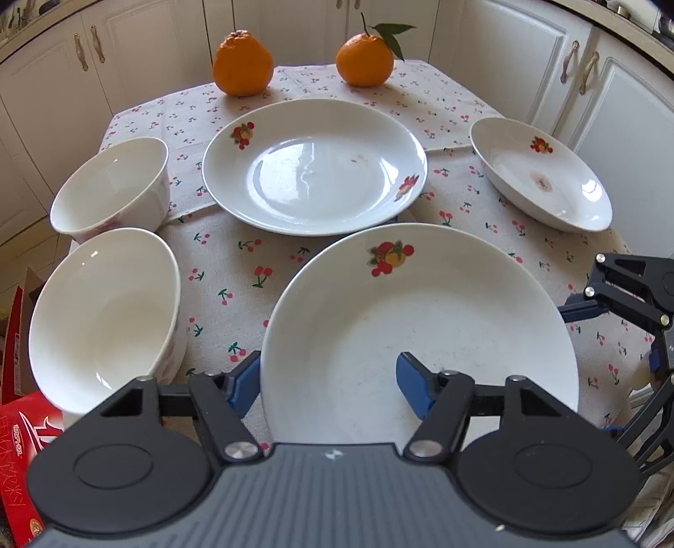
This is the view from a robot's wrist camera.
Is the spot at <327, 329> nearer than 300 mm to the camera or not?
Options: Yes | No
Yes
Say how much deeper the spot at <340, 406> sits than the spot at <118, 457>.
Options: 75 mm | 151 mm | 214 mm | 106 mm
106 mm
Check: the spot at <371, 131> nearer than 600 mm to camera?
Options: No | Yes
Yes
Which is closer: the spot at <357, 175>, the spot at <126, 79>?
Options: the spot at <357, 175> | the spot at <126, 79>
the spot at <357, 175>
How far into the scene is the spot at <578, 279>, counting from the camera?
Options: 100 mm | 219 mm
219 mm
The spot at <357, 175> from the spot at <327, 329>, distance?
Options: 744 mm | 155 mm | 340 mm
155 mm
